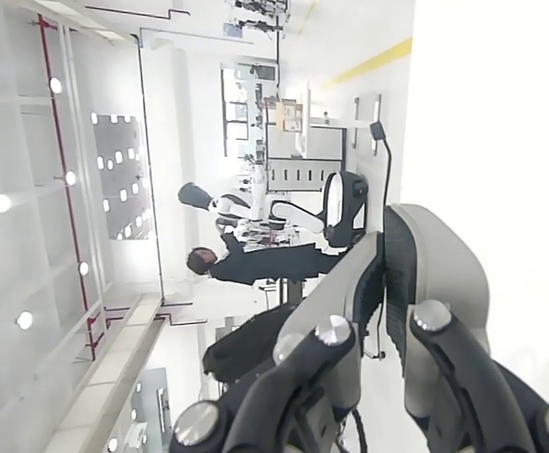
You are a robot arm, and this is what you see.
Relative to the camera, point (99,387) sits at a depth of 6.62m.
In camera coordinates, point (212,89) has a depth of 6.79m.
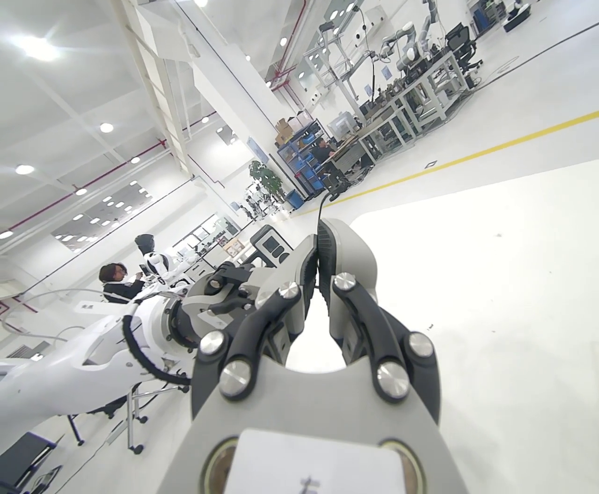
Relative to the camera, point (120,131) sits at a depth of 5.20m.
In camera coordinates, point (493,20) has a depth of 4.75m.
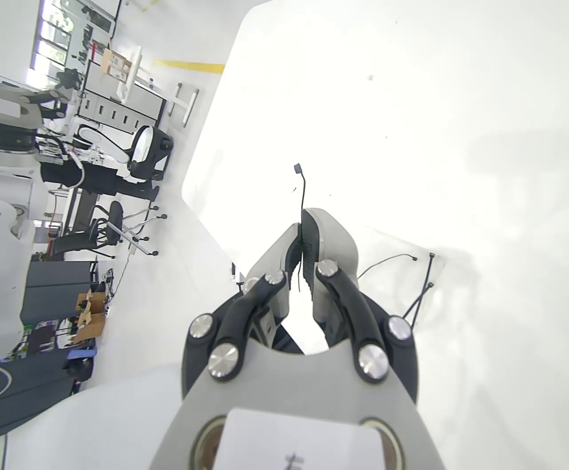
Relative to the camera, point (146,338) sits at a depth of 2.32m.
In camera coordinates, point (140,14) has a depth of 4.01m.
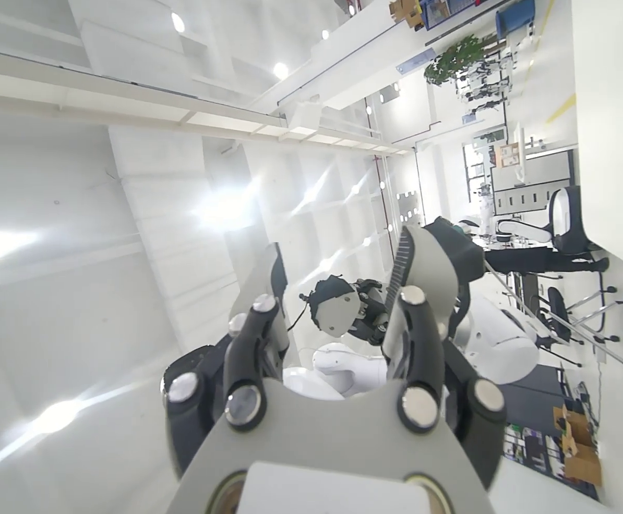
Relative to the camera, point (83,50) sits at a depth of 3.53m.
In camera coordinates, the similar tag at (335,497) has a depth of 0.05m.
